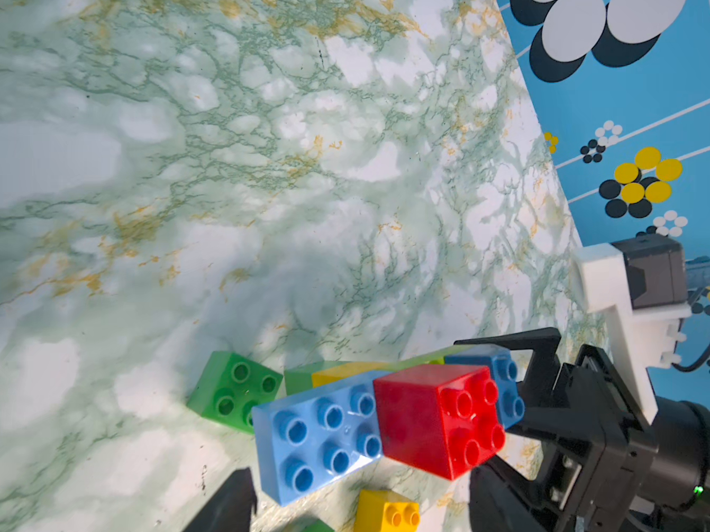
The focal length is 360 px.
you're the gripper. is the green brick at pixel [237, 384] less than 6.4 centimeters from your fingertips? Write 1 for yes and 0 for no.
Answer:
0
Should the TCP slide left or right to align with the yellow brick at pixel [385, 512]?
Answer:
right
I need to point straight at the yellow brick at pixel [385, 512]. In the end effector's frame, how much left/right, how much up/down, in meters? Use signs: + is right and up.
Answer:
(0.021, -0.139)
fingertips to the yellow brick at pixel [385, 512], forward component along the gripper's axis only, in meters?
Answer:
0.082
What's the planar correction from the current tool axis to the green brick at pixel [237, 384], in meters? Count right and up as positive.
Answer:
(-0.058, -0.033)
